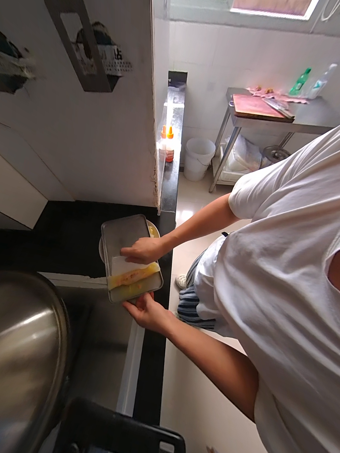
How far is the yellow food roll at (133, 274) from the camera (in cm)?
41.1
